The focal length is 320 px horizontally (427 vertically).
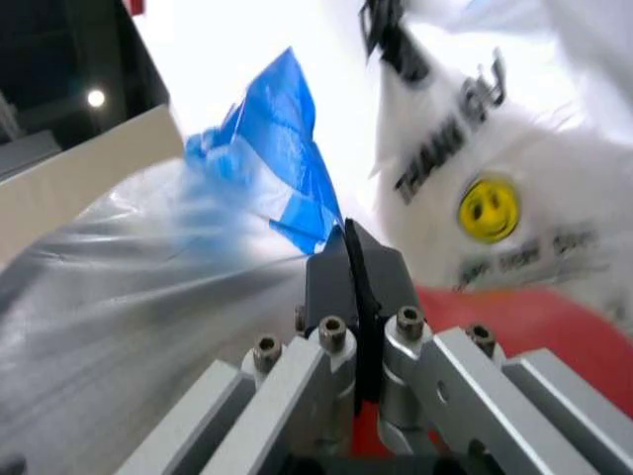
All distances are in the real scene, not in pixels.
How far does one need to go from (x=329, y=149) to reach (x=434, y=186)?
8.81 inches

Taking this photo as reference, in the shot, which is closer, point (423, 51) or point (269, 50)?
point (423, 51)

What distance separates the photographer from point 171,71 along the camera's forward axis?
1048 mm

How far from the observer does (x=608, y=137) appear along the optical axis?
23.8 centimetres

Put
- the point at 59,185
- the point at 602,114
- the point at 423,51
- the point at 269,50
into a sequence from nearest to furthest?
the point at 602,114 < the point at 423,51 < the point at 269,50 < the point at 59,185

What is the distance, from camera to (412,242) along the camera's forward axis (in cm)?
45.0

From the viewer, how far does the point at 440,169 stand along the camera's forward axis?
17.54 inches

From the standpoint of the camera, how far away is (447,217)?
45.8 centimetres

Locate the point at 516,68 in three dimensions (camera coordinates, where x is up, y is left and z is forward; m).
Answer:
(0.112, -0.180, 0.279)

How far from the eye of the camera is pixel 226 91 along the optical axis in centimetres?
82.8

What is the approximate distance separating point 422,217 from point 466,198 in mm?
59

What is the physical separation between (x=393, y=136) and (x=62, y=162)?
240.2cm

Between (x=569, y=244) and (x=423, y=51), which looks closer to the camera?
(x=569, y=244)

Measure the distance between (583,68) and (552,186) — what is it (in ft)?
0.259

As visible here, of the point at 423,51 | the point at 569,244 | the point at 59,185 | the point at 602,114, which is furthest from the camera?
the point at 59,185

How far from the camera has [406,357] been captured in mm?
88

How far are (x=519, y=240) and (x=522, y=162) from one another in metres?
0.083

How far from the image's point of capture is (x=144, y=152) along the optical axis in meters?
2.318

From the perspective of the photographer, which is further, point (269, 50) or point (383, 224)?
point (269, 50)

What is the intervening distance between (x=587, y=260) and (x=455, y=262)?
17.3 centimetres

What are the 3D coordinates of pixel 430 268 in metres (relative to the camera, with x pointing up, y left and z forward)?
(-0.032, -0.171, 0.462)

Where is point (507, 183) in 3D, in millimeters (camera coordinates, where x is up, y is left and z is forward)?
(45, -214, 347)

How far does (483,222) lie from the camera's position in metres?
0.408
